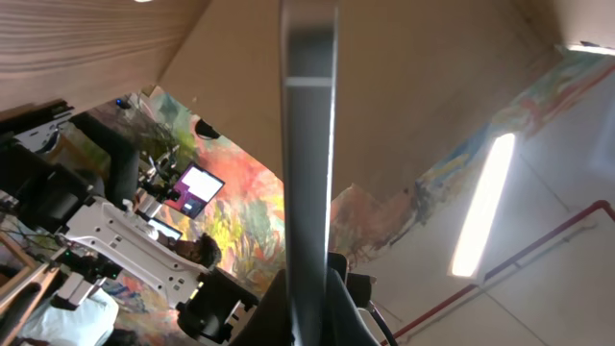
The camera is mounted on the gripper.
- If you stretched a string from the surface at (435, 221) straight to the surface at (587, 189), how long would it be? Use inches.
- Close to 38.4 in.
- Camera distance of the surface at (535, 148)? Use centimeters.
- Maybe 212.4 cm.
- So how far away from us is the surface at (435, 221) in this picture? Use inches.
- It's roughly 99.6 in from the lens.
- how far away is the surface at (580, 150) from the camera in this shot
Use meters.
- Its depth is about 1.942 m.
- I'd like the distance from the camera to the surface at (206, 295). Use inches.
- The depth is 17.5 in.
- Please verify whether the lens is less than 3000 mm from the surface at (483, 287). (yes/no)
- Yes.
